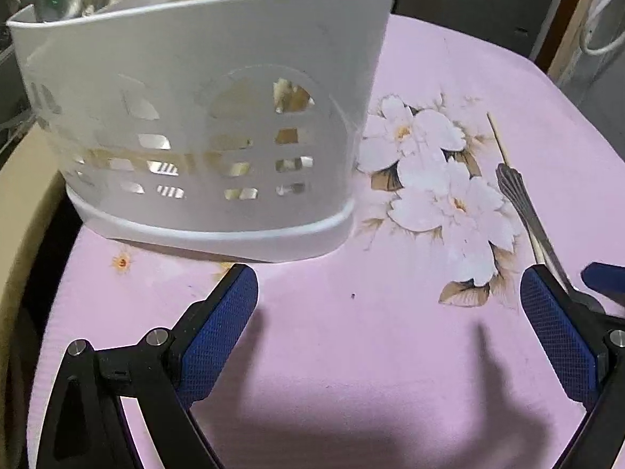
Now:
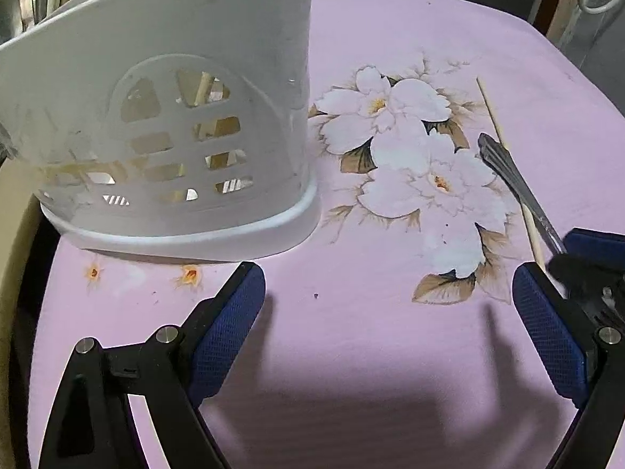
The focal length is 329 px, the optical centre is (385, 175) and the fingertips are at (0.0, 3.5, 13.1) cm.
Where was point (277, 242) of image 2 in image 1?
[317, 246]
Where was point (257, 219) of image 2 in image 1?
[302, 223]
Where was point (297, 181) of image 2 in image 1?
[343, 192]
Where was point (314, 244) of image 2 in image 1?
[350, 250]
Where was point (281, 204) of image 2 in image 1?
[326, 211]
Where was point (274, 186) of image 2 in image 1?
[324, 194]
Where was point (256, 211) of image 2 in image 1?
[303, 216]
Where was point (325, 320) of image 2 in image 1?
[363, 318]
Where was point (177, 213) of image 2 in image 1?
[231, 210]
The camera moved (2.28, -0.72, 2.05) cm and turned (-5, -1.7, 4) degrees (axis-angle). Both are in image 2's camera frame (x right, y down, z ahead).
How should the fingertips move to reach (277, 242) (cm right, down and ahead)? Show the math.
Match in image 1: (317, 246)
Lens distortion: too large to triangulate
Depth by eye ~ 14.4 cm
Right of the camera ~ -5.0 cm
Down from the camera ~ 3.1 cm
Offset = (right, down, depth) - fingertips = (-5.0, 3.1, 14.4) - (0.0, 3.5, 13.1) = (-5.0, -0.4, 1.3) cm
Would closing now pinch that exact spot? maybe
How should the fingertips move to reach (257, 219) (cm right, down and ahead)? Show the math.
Match in image 1: (302, 223)
Lens distortion: too large to triangulate
Depth by eye ~ 13.2 cm
Right of the camera ~ -5.5 cm
Down from the camera ~ 1.9 cm
Offset = (right, down, depth) - fingertips = (-5.5, 1.9, 13.2) - (0.0, 3.5, 13.1) = (-5.5, -1.6, 0.1) cm
Would closing now pinch that exact spot? no
